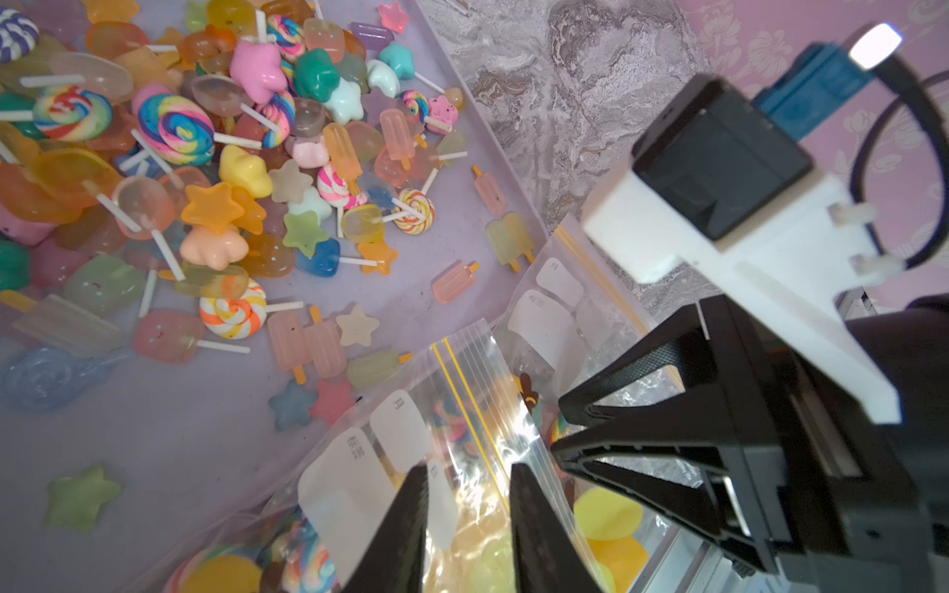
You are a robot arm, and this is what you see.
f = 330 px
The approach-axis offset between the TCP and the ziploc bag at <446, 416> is 4 centimetres.
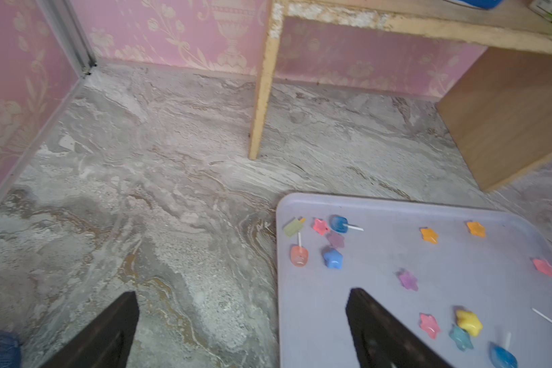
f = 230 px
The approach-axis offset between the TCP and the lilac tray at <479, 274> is 14 centimetres.
